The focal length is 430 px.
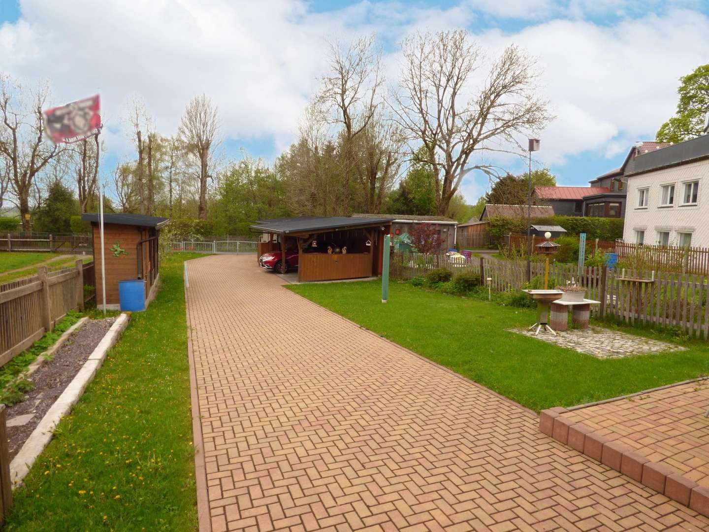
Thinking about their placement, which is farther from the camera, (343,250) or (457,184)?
(457,184)

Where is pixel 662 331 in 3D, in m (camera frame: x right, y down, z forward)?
(6.58, 1.40, 9.26)

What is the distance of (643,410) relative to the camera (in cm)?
515

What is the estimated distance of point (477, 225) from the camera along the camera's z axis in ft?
140

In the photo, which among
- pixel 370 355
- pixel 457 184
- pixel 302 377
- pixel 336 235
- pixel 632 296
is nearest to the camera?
pixel 302 377

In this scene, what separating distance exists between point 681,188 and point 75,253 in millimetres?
38842

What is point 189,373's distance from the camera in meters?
6.83

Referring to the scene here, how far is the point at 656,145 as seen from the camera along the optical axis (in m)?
35.9

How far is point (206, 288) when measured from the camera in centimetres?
1692

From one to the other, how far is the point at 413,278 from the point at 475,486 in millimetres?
15147

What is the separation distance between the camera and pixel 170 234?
78.8 feet

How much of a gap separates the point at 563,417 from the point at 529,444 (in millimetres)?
533

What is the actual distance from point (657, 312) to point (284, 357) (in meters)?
8.00

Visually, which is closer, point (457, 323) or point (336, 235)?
point (457, 323)

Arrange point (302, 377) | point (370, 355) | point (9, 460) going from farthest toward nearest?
point (370, 355), point (302, 377), point (9, 460)

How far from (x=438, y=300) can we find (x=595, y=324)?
484cm

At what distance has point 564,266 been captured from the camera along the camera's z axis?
1173 centimetres

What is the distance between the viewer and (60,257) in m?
27.3

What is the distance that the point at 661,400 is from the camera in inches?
216

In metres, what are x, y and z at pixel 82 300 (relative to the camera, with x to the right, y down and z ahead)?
(-6.91, 0.87, 11.01)

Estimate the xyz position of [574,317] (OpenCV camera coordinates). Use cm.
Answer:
(504, 119, 993)

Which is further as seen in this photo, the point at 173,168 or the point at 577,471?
the point at 173,168

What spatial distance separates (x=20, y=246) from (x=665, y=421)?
39058 mm
